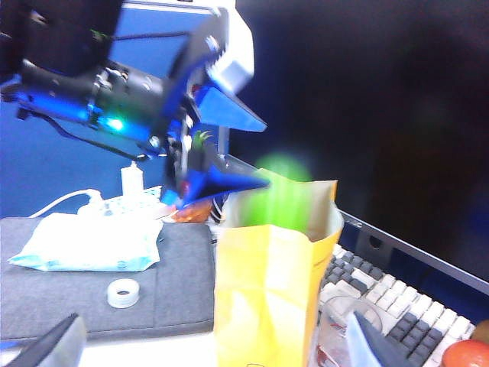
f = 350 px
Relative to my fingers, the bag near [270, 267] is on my right.
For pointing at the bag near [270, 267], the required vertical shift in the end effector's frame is down.
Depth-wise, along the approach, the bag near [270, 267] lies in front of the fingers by 6 in.
